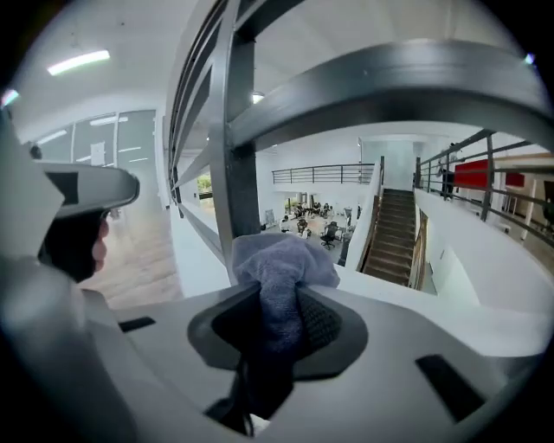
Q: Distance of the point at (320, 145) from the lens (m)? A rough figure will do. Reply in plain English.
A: Maybe 6.1 m.
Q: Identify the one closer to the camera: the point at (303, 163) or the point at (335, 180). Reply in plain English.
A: The point at (335, 180) is closer to the camera.
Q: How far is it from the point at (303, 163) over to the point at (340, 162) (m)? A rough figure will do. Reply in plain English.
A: About 2.1 m apart.
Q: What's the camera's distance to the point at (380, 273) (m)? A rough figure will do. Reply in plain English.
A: Maybe 2.7 m.
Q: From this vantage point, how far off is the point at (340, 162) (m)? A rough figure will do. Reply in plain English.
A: It's 5.7 m away.
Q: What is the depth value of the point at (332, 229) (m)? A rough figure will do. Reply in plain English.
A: Maybe 5.8 m.
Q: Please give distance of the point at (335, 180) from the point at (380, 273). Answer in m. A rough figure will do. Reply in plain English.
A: Roughly 4.7 m.
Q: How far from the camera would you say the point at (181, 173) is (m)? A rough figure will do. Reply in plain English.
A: About 5.3 m.
